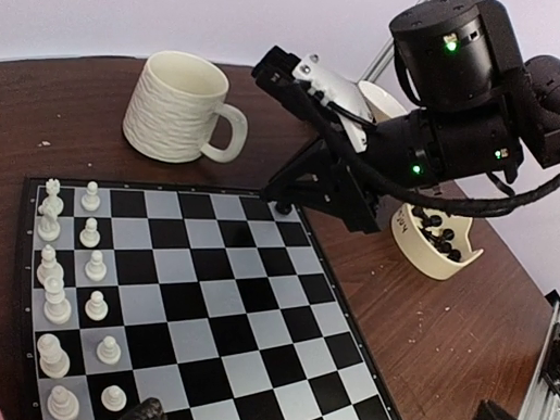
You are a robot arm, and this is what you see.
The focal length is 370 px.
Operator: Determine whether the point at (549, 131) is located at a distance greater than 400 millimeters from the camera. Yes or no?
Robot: No
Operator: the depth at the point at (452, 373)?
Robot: ~354 millimeters
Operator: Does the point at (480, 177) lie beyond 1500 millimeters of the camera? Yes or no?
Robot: No
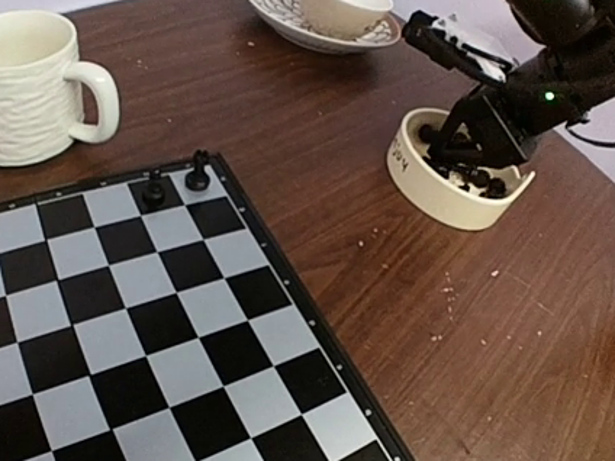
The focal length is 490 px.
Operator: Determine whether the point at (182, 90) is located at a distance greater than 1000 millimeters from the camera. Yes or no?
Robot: No
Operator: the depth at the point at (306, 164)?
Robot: ~412 millimeters
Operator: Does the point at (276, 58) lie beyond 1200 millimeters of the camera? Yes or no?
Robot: No
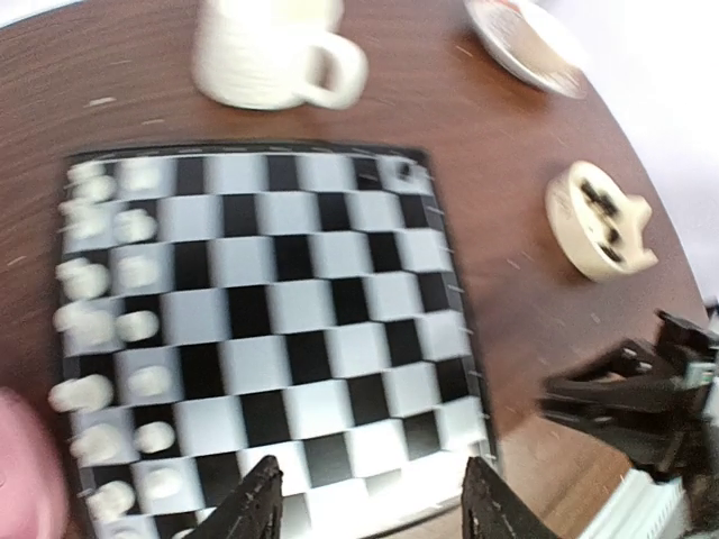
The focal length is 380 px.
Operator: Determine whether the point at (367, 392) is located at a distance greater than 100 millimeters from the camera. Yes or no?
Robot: Yes
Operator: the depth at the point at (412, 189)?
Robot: ~287 millimeters
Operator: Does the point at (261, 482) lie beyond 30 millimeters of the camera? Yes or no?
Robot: Yes
